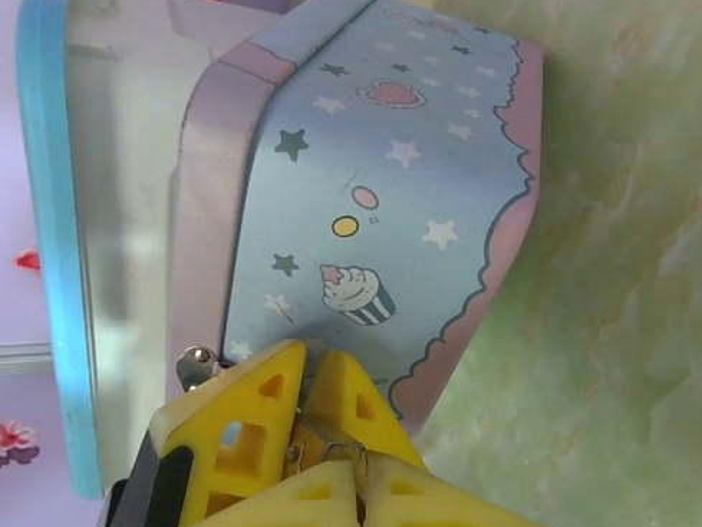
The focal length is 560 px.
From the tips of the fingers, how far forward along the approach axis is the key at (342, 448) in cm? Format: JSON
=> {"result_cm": 1.1}
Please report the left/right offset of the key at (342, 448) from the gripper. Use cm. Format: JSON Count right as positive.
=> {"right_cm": -0.3}
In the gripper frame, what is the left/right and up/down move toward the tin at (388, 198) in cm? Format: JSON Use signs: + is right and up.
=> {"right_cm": 0.7, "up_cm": 3.6}
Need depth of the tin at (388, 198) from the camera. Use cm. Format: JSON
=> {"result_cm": 11.8}
